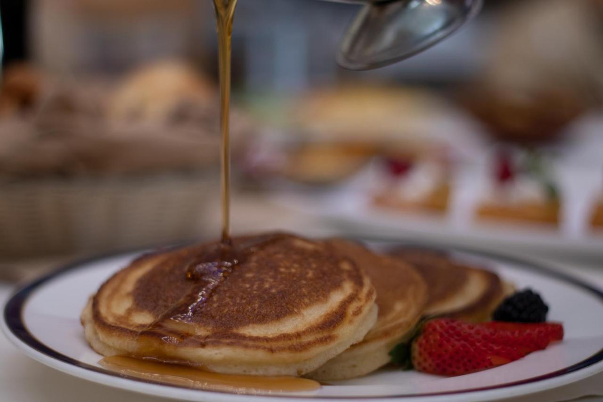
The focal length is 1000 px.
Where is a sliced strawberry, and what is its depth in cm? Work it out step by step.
Position in the image: (476, 345)
Endpoints: (392, 355), (562, 334)
Apparent size = √((562 - 392)² + (355 - 334)²) = 171 px
Actual size ≈ 6.2 cm
Depth = focal length × actual size / apparent size = 1000 × 6.2 / 171 = 36.3 cm
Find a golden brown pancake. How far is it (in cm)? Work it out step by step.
Position in the image: (236, 307)
Endpoints: (84, 314), (373, 299)
Apparent size = √((373 - 84)² + (314 - 299)²) = 289 px
Actual size ≈ 10.3 cm
Depth = focal length × actual size / apparent size = 1000 × 10.3 / 289 = 35.6 cm
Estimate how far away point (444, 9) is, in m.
0.41
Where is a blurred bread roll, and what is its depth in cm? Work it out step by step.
Position in the image: (159, 92)
Endpoints: (109, 103), (209, 81)
Apparent size = √((209 - 109)² + (103 - 81)²) = 102 px
Actual size ≈ 6.8 cm
Depth = focal length × actual size / apparent size = 1000 × 6.8 / 102 = 66.7 cm
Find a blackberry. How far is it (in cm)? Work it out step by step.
Position in the image: (522, 308)
Endpoints: (493, 312), (548, 306)
Apparent size = √((548 - 493)² + (312 - 306)²) = 55 px
Actual size ≈ 2.1 cm
Depth = focal length × actual size / apparent size = 1000 × 2.1 / 55 = 38.2 cm
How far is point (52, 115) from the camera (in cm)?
52.2
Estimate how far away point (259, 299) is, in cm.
35.3
